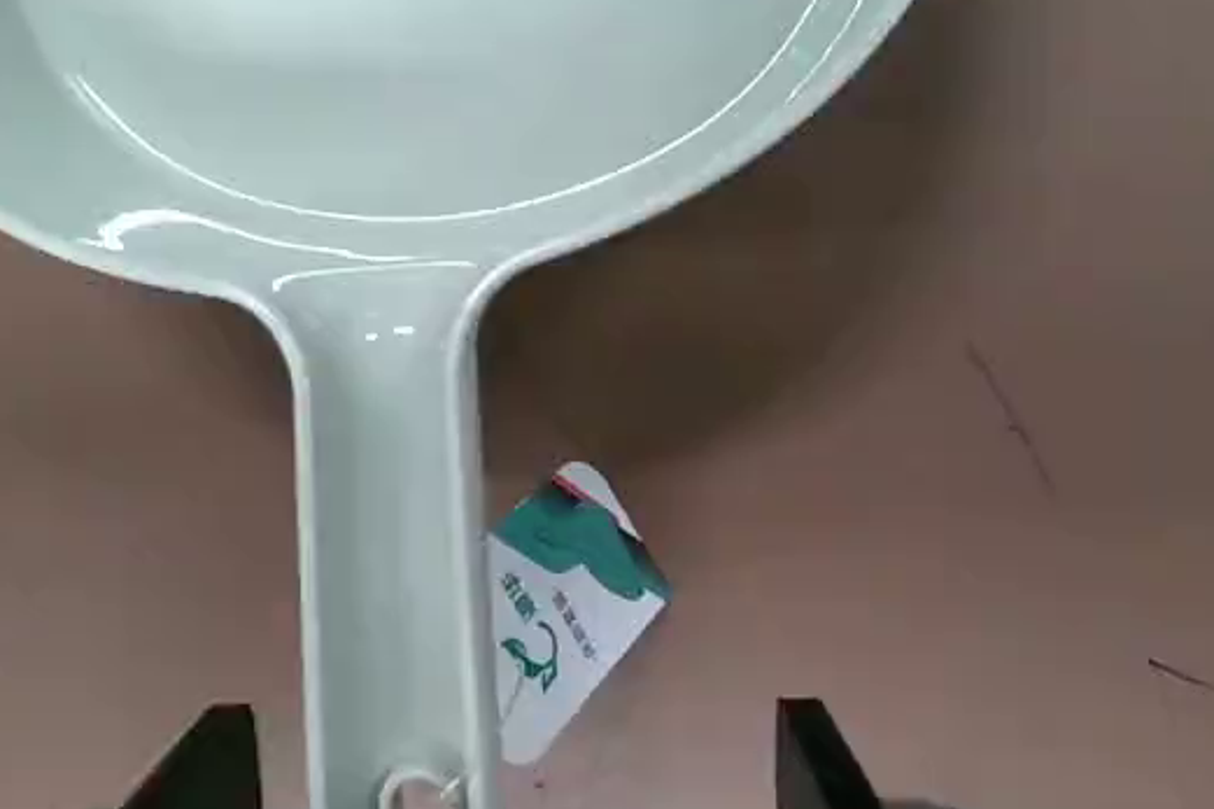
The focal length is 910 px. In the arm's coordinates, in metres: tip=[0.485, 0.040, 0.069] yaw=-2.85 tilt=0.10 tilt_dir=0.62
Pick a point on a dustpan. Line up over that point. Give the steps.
Dustpan: pixel (397, 439)
Spot straight below the gripper: (524, 735)
Error right in the image ≈ -0.020 m
Error up in the image ≈ 0.052 m
Image right, in the arm's axes = (cos(yaw), sin(yaw)) = (cos(-2.85), sin(-2.85)) = (-0.958, -0.287)
Image up, in the arm's axes = (-sin(yaw), cos(yaw)) = (0.287, -0.958)
Move = error right × image right + error up × image up = -0.020 × (-0.958, -0.287) + 0.052 × (0.287, -0.958) = (0.034, -0.044) m
Target = tip + move = (0.485, 0.040) + (0.034, -0.044) = (0.519, -0.004) m
Distance to move = √(0.034² + (-0.044)²) = 0.056 m
Lined up before moving (within 0.02 m)? 0.056 ≥ 0.02, so no
